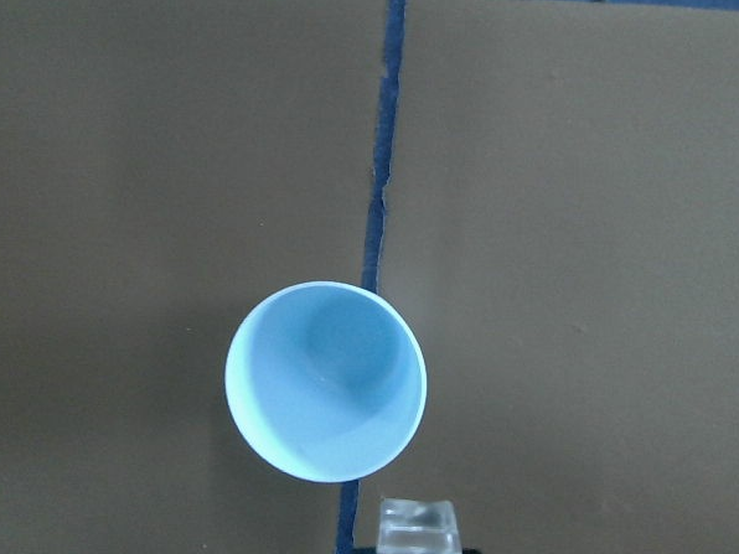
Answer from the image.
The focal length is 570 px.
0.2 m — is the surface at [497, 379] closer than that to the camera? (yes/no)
no
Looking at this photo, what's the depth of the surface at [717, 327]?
0.284 m
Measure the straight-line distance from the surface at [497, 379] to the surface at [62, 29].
0.295 m
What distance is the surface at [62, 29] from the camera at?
0.303 m
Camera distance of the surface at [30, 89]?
0.307 m
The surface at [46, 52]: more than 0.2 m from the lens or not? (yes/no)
yes
